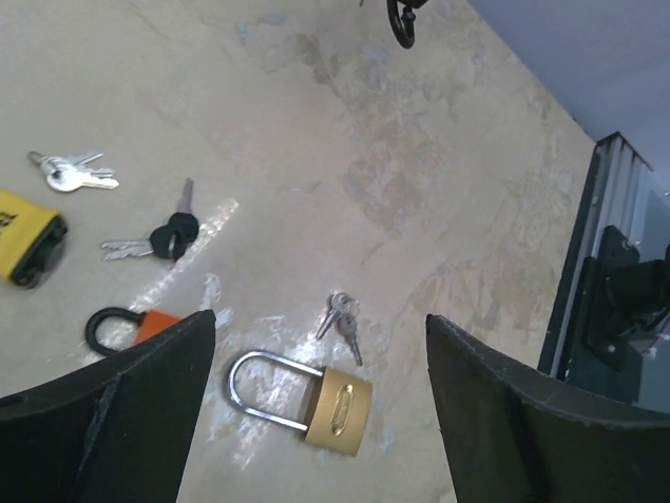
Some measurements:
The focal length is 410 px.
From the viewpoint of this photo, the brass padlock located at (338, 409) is 31.1 cm away.
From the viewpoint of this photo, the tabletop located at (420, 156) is 44.5 cm away.
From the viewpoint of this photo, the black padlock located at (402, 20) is 32.9 cm away.
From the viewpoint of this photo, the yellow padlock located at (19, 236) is 23.6 cm away.
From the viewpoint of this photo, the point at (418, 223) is 41.8 cm away.
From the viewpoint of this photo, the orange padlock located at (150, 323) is 26.4 cm away.
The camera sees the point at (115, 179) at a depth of 29.6 cm.
